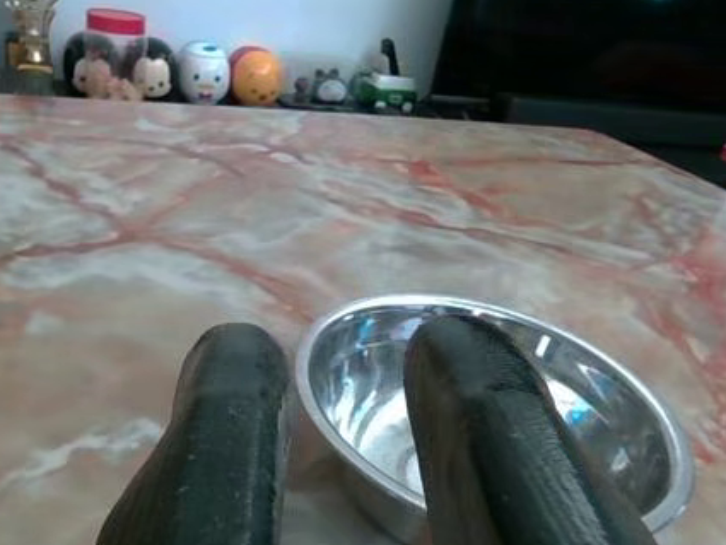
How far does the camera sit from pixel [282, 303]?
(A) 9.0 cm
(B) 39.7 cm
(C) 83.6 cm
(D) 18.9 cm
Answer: B
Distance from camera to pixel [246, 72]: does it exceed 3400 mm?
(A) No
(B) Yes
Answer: A
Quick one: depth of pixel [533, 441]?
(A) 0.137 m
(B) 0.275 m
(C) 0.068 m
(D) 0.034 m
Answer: C
